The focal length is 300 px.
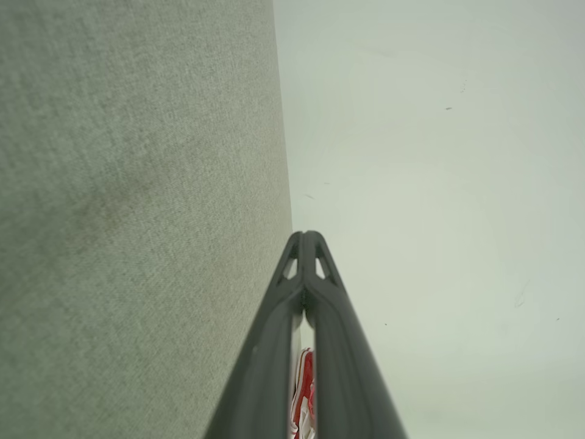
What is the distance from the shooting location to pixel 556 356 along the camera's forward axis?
48.8cm

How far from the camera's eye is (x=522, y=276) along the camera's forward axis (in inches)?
17.45

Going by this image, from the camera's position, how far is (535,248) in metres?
0.430

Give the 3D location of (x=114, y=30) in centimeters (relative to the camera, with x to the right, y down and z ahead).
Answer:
(-6.1, -6.4, 9.8)

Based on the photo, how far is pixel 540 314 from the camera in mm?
455

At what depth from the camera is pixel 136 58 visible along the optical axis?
0.346 feet

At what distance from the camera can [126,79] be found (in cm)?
10.3

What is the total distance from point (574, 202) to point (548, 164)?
0.073m

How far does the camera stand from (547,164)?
0.397m

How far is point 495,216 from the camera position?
42.9 cm

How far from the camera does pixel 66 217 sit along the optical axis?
91 mm

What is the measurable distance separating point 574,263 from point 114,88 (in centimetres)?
60.5

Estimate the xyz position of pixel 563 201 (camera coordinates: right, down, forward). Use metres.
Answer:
(0.391, -0.026, 0.407)

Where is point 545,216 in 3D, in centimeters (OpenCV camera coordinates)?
(36.8, -0.4, 41.5)

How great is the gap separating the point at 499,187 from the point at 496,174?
2.0cm
